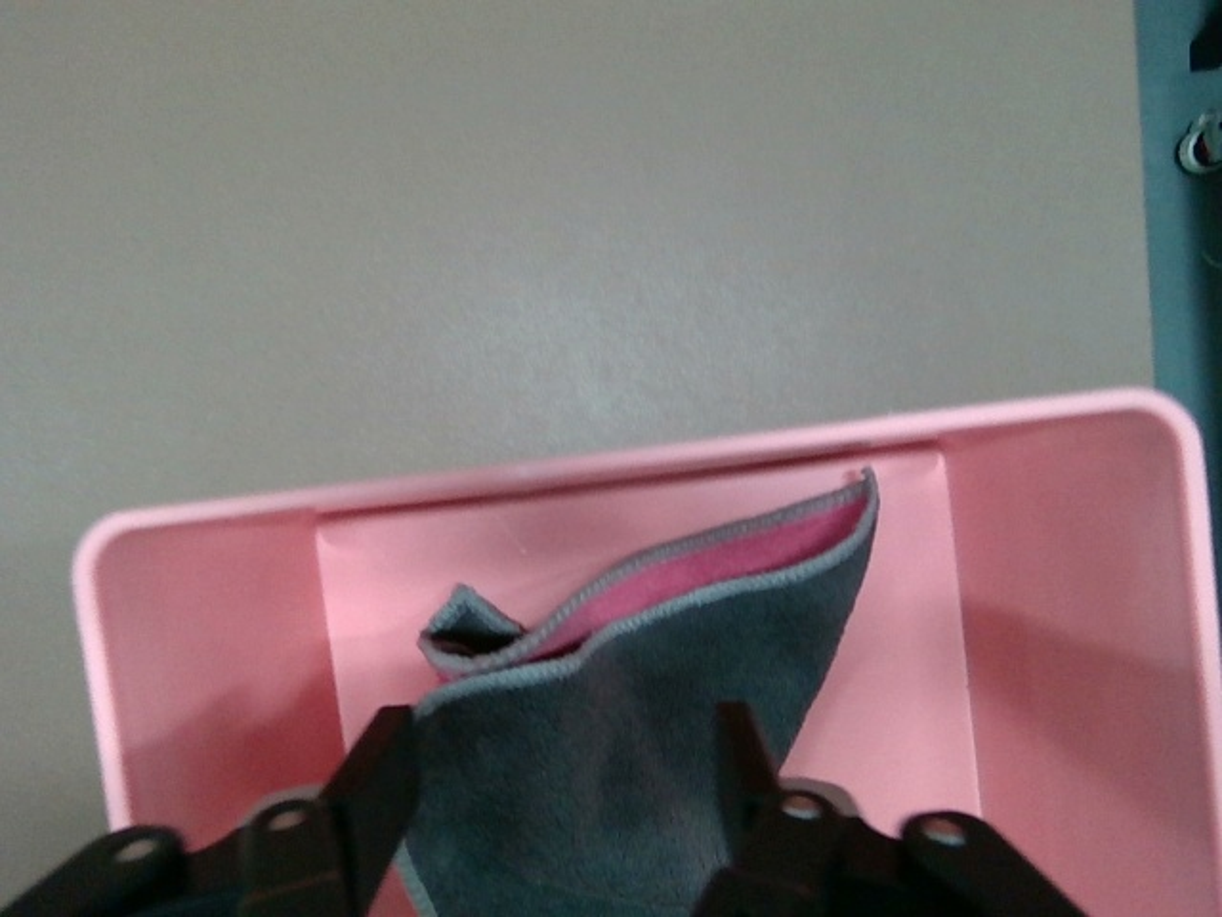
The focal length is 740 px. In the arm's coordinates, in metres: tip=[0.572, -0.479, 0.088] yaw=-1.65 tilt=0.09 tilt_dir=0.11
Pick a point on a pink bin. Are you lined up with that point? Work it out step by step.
Pink bin: pixel (1024, 682)
Where the gripper would land: (575, 686)
Offset right in the image ≈ 0.134 m
Offset up in the image ≈ -0.011 m
Image right, in the arm's axes = (cos(yaw), sin(yaw)) = (cos(-1.65), sin(-1.65)) = (-0.079, -0.997)
Image up, in the arm's axes = (-sin(yaw), cos(yaw)) = (0.997, -0.079)
Move = offset right × image right + offset up × image up = 0.134 × (-0.079, -0.997) + (-0.011) × (0.997, -0.079) = (-0.022, -0.133) m
New position = tip + move = (0.572, -0.479) + (-0.022, -0.133) = (0.550, -0.612) m
Length of the move = √((-0.022)² + (-0.133)²) = 0.135 m
Lined up (within 0.02 m)? 0.135 ≥ 0.02, so no
